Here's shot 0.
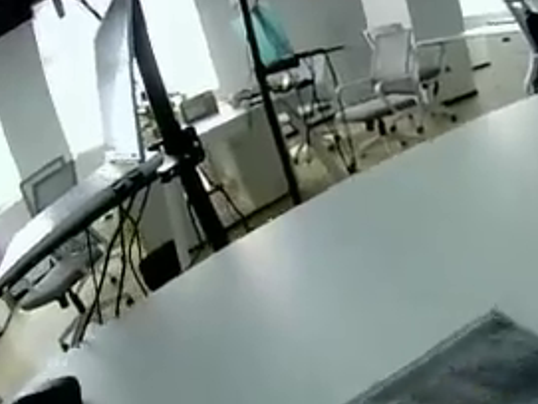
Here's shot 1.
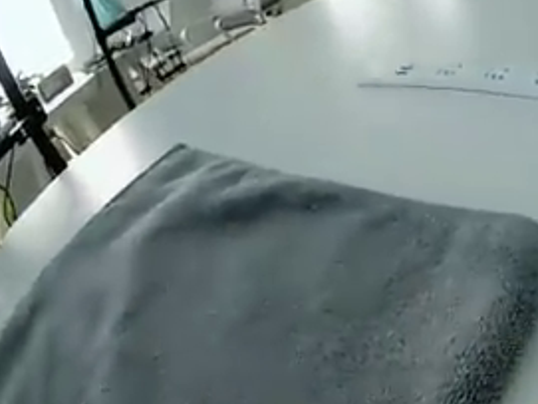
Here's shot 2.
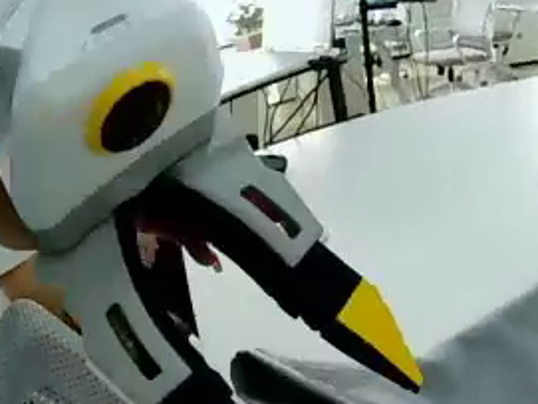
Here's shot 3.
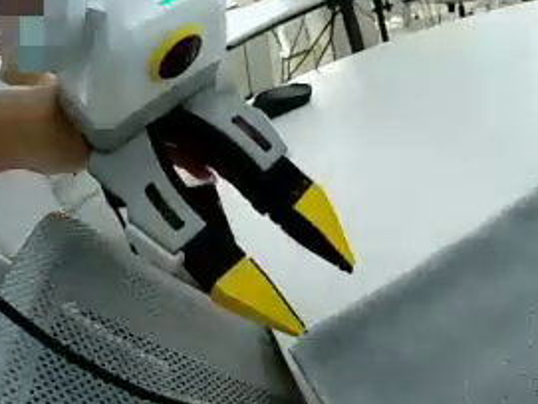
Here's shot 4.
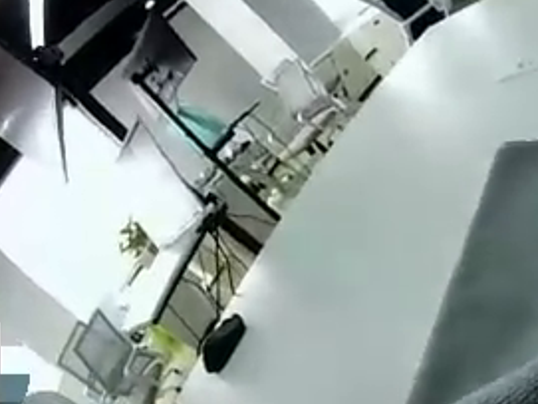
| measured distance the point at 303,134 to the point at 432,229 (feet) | 10.0 |
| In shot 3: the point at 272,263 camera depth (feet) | 1.1 |
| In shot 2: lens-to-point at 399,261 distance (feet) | 1.2 |
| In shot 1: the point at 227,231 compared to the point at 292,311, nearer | point at 292,311 |
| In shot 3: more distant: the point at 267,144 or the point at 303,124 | point at 303,124 |
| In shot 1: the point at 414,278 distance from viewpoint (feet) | 0.5 |
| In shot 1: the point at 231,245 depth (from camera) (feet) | 0.8 |
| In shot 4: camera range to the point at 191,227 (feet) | 3.0 |
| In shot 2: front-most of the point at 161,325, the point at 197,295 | point at 161,325 |
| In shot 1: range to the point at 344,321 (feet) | 0.5 |
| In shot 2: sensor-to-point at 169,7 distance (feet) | 0.3 |
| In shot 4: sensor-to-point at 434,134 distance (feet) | 1.8 |
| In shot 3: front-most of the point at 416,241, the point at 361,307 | point at 361,307 |
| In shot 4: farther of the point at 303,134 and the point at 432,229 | point at 303,134 |
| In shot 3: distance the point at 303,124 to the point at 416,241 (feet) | 1.0 |
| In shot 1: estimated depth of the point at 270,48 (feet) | 2.0 |
